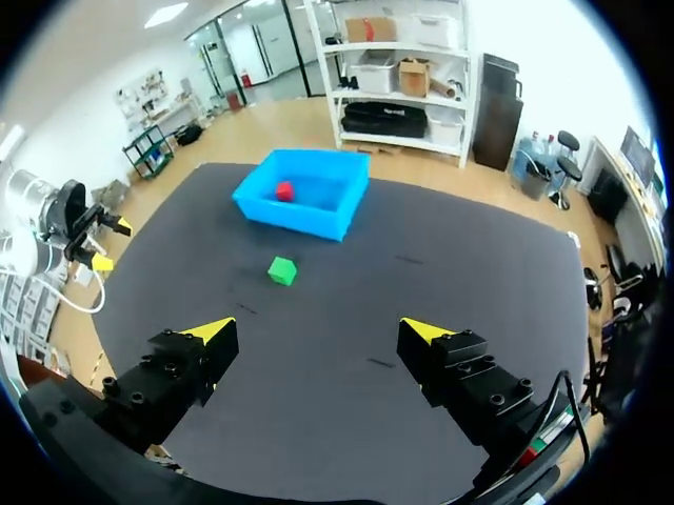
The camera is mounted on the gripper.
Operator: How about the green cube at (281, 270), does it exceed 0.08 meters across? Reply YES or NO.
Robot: NO
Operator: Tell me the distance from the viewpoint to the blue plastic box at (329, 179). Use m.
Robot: 0.476
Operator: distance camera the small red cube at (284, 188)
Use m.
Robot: 0.443
